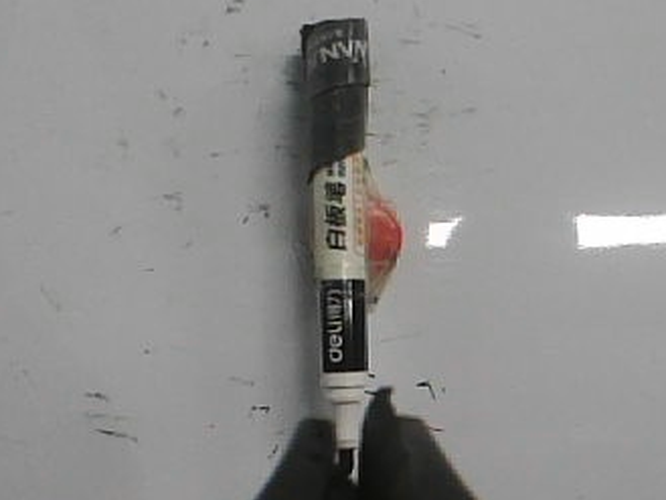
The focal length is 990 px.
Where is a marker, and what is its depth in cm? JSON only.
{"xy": [335, 45], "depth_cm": 29.9}
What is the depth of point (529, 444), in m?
0.33
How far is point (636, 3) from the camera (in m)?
0.33
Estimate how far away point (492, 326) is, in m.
0.33
